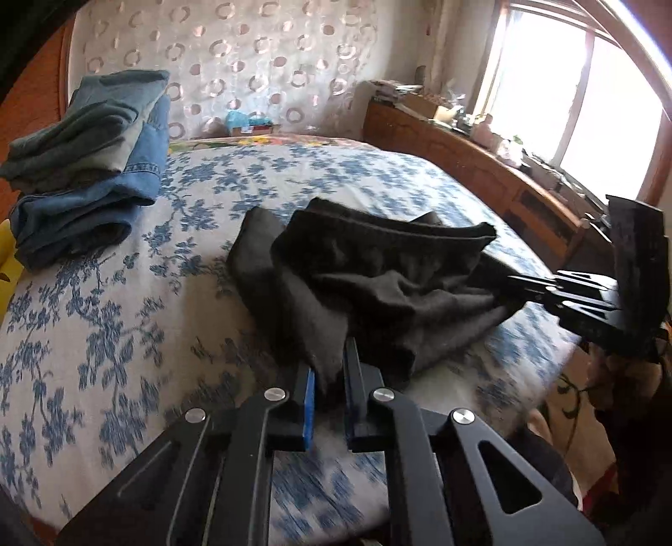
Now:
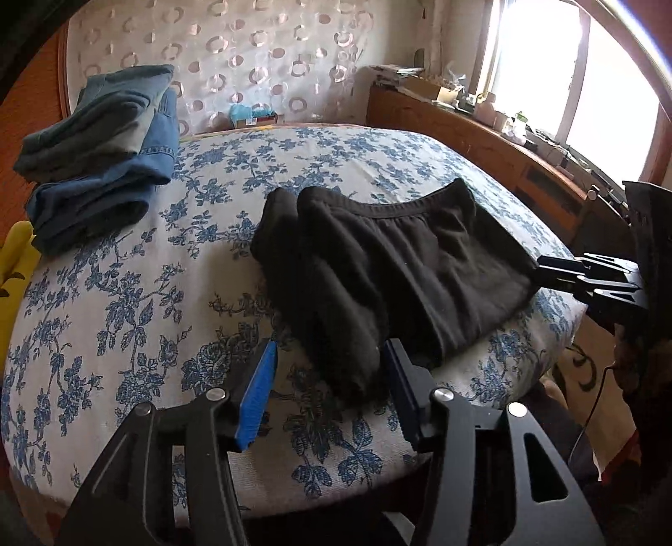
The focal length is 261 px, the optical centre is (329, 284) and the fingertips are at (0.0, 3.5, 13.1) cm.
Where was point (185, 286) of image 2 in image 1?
[165, 323]
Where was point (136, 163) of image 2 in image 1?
[120, 182]
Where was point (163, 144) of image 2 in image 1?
[150, 161]
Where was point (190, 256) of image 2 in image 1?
[171, 291]
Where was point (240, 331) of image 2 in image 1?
[221, 381]
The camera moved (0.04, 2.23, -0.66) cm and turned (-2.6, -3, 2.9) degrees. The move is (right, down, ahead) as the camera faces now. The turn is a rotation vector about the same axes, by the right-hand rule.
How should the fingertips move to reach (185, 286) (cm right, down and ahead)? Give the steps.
Same point in image 1: (165, 323)
Lens distortion: too large to triangulate
Depth by eye ≈ 15.0 cm
Right of the camera ≈ -9.3 cm
Down from the camera ≈ 0.2 cm
From the fingertips = (right, down, depth) - fingertips = (-9.3, 0.2, 15.0) - (0.0, 3.5, 13.1) = (-9.3, -3.3, 1.9) cm
Would the fingertips close on that exact spot? no
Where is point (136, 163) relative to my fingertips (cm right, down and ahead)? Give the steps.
Same point in image 1: (120, 182)
Lens distortion: too large to triangulate
Depth by eye ≈ 15.2 cm
Right of the camera ≈ -15.8 cm
Down from the camera ≈ -9.9 cm
From the fingertips = (right, down, depth) - fingertips = (-15.8, -9.9, 15.2) - (0.0, 3.5, 13.1) = (-15.8, -13.4, 2.1) cm
Would the fingertips close on that exact spot? no
